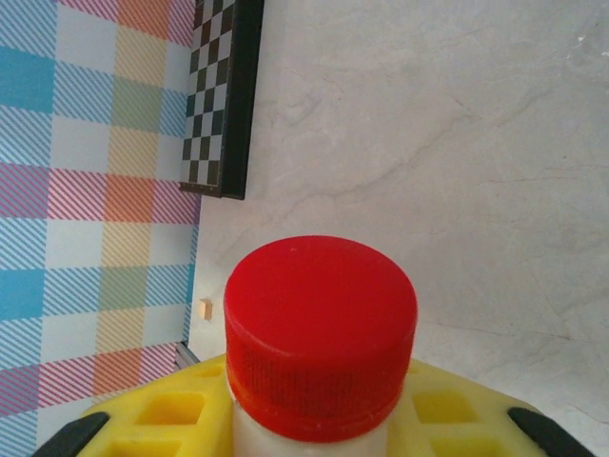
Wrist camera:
Find which of point (359,61) and point (220,306) lies farther from the camera.
Point (220,306)
I want to know how far point (187,347) is from the camera. I need it in cm. Roughly is fine. Don't use digits.
Seventy-nine centimetres
What distance is point (242,78) from the camera at, in cm? Roughly is fine. Don't use digits.
Fifty-seven centimetres
Point (70,104): more than 100 centimetres from the lens or not? (yes/no)
No
Distance of point (516,190) from the lens, in cm? Roughly is fine. Don't use digits.
Twenty-eight centimetres
